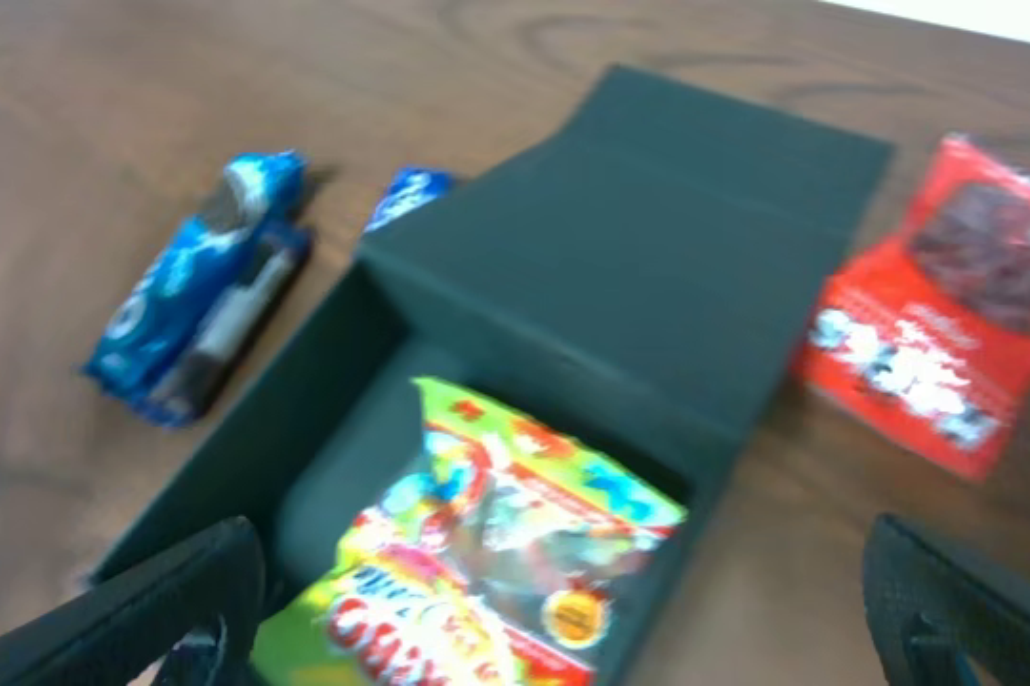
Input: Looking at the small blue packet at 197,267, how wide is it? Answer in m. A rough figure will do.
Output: Roughly 0.04 metres.
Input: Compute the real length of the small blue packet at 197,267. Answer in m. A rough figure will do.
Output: Roughly 0.18 metres.
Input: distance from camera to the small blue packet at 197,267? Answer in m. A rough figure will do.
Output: Roughly 0.37 metres.
